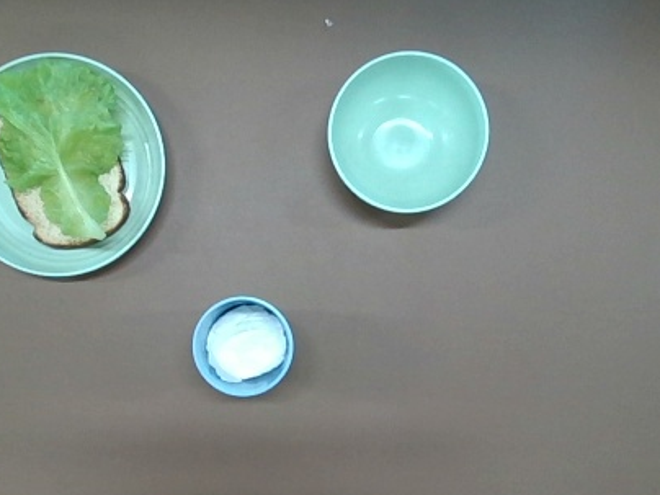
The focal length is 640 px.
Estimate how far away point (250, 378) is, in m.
0.585
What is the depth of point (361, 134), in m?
0.569
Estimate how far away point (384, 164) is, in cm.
57.6
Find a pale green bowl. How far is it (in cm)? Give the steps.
Location: (409, 115)
Edge pixels: (407, 51), (407, 213)
Apparent size = 213 − 51 = 162 px
Physical size ≈ 13.4 cm
Depth = focal length × physical size / apparent size = 640 × 13.4 / 162 = 52.9 cm
